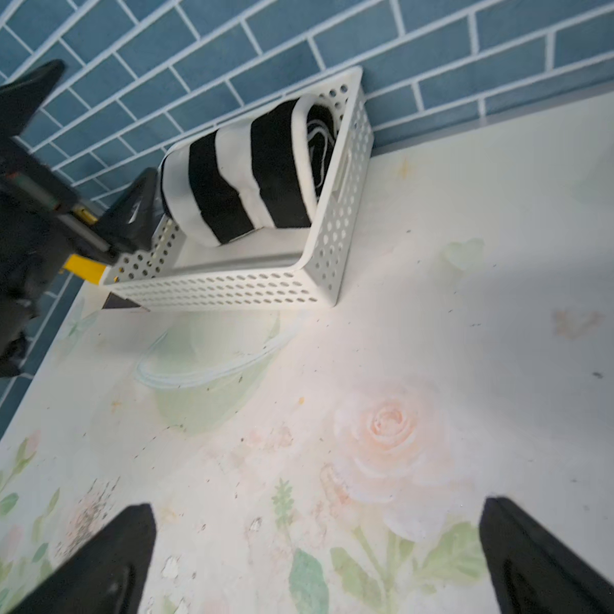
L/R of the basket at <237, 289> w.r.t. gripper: Left
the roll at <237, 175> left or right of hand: Left
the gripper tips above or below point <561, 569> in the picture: Above
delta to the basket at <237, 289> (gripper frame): Left: 3.1 inches, then down: 2.4 inches, then forward: 11.5 inches
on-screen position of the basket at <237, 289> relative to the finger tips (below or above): Above
